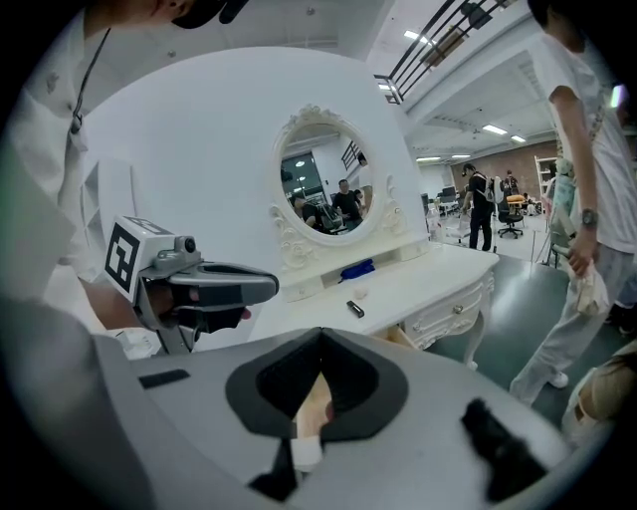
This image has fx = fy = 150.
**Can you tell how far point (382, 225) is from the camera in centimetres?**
72.4 centimeters

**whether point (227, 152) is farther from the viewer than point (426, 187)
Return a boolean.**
false

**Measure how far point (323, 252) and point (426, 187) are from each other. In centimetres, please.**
513.6 centimeters

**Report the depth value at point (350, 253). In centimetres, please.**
70.2 centimeters

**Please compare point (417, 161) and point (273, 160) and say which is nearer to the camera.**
point (273, 160)

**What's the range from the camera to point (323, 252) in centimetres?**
71.7 centimeters

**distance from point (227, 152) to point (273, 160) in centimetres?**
25.8 centimeters

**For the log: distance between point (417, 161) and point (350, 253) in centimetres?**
525.6 centimeters

